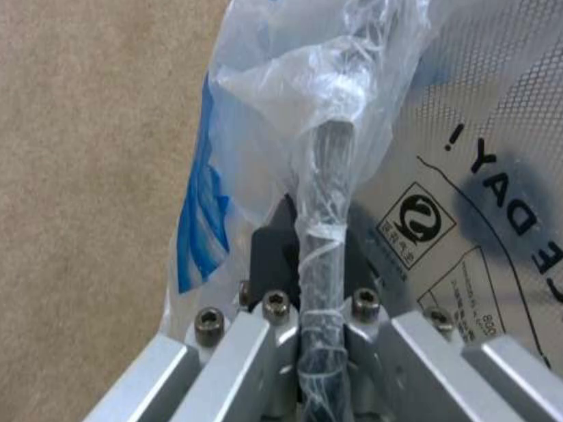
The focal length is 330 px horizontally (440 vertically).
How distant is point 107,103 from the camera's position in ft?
1.434

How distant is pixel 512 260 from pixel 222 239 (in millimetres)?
198

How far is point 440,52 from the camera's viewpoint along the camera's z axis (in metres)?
0.202

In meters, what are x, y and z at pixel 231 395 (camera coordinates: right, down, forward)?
(-0.011, 0.030, 0.070)

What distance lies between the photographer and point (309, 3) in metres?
0.124

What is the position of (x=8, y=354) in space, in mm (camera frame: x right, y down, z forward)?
(-285, 112, 332)

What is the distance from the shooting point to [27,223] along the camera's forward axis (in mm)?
372

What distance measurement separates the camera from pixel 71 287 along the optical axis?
1.193 feet

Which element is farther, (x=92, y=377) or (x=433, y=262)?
(x=92, y=377)

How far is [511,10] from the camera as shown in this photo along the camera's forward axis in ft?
0.587

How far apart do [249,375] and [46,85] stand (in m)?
0.485

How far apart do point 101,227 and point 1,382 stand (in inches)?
5.99

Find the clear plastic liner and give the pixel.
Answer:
(322, 78)

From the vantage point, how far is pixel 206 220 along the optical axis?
0.604ft

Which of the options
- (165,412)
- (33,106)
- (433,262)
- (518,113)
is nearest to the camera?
(165,412)

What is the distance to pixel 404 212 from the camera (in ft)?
0.921

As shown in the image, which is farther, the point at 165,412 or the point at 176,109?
the point at 176,109

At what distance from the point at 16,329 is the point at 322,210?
0.391 metres
